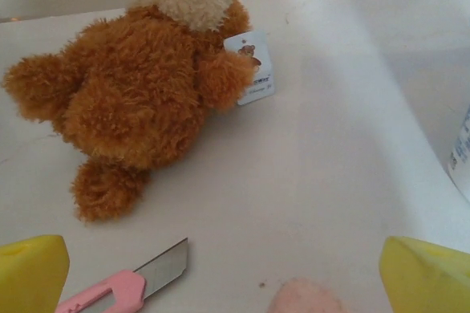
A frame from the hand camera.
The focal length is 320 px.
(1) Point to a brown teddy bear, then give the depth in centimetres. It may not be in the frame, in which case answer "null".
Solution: [141, 91], 17.4 cm
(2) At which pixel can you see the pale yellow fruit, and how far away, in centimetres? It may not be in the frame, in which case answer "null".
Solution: null
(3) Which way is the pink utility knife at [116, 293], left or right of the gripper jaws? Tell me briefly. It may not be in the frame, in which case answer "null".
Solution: Left, as far as I can tell.
